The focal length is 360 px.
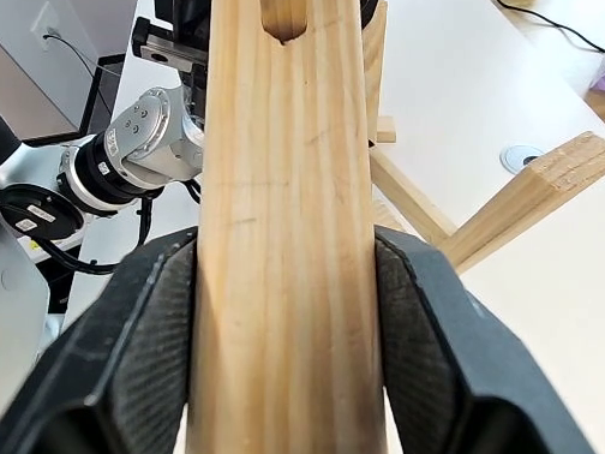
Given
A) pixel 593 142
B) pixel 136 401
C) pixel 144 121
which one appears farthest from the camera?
pixel 144 121

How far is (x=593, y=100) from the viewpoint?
21.67 inches

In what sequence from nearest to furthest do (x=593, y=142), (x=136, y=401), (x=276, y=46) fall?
1. (x=136, y=401)
2. (x=276, y=46)
3. (x=593, y=142)

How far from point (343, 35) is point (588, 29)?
77.8 cm

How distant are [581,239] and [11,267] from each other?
0.585m

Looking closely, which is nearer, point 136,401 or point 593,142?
point 136,401

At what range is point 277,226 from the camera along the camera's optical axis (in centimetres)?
8.9

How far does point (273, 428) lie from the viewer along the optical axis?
2.96 inches

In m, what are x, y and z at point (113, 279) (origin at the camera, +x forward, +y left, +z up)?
(0.068, 0.036, -0.010)

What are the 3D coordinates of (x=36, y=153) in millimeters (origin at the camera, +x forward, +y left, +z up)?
(306, 233, 65)

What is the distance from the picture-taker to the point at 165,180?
280mm

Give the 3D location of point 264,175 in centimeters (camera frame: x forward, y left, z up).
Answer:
(9.3, 1.0, 1.3)

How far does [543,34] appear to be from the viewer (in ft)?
2.129

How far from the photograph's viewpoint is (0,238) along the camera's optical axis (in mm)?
325

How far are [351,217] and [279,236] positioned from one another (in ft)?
0.059

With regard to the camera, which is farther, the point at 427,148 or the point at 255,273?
the point at 427,148

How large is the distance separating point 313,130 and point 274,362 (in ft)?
0.193

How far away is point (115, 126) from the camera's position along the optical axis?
0.260m

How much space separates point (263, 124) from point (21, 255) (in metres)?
0.372

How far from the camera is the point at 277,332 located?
0.080 meters

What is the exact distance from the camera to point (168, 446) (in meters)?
0.070

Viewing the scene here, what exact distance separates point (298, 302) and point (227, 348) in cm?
1.9

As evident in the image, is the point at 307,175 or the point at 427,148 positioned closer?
the point at 307,175
